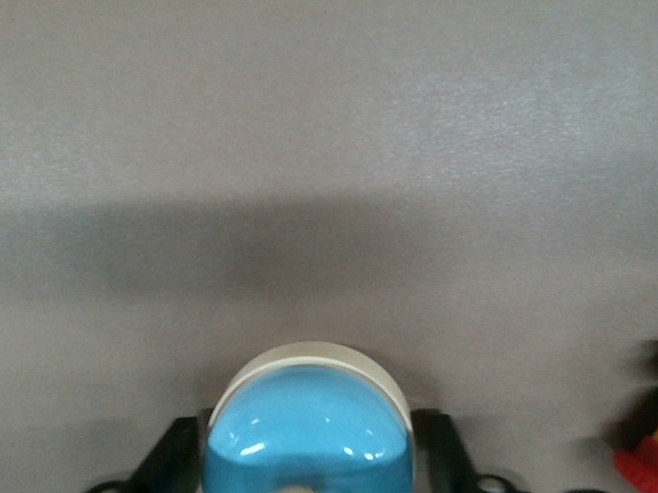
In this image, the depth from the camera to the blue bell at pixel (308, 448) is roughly 0.12 meters.
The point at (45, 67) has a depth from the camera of 0.14 meters.
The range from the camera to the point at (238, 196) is 0.14 meters.
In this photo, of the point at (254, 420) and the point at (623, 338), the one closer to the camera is the point at (254, 420).
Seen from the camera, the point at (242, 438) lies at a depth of 0.12 meters.
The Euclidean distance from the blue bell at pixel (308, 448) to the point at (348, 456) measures 0.01 meters.
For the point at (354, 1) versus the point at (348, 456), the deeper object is the point at (354, 1).
